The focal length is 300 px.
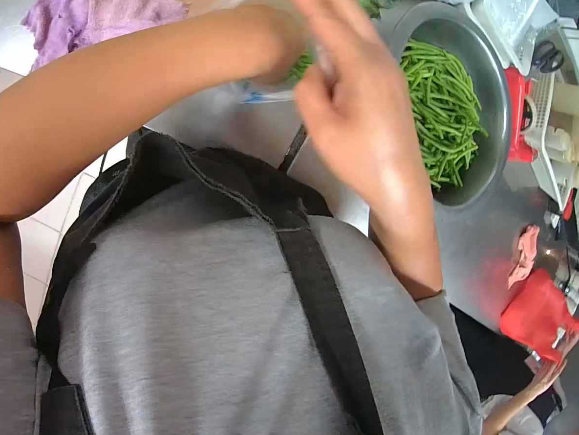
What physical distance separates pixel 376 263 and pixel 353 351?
0.068 meters

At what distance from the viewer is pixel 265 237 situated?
7.86 inches

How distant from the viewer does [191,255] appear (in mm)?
165

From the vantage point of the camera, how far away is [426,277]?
265 millimetres

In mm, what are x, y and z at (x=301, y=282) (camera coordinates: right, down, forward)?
(7, 37, 170)

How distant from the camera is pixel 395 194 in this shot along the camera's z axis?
17.6 cm

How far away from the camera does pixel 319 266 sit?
181 mm

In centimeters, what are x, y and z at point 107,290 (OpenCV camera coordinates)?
(-9.0, 3.7, 12.8)

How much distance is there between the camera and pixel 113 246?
0.479 ft

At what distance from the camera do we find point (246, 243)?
0.190 m

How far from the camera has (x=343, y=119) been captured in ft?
0.508

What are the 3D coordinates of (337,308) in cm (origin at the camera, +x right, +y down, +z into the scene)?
(2.9, 5.2, 16.8)

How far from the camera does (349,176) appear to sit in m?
0.171
